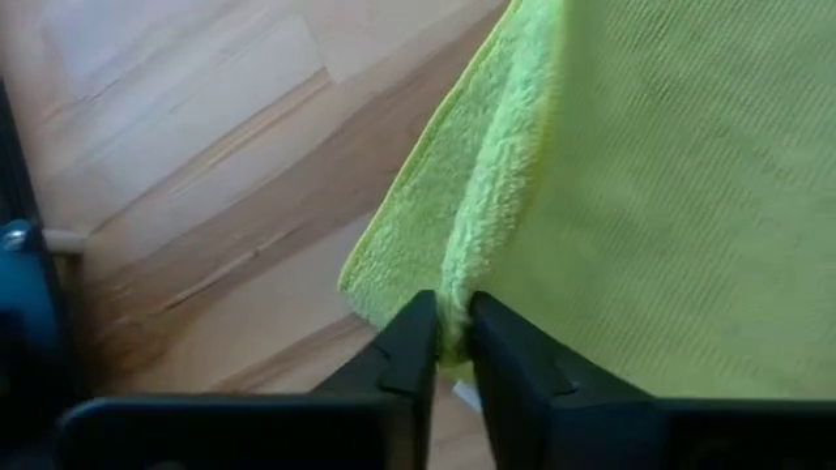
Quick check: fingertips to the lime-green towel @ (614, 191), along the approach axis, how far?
~4.2 centimetres
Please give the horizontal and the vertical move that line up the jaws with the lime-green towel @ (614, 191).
5.5 centimetres to the right, 2.2 centimetres up
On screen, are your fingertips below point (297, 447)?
no
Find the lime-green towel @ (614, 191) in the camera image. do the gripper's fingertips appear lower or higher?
lower
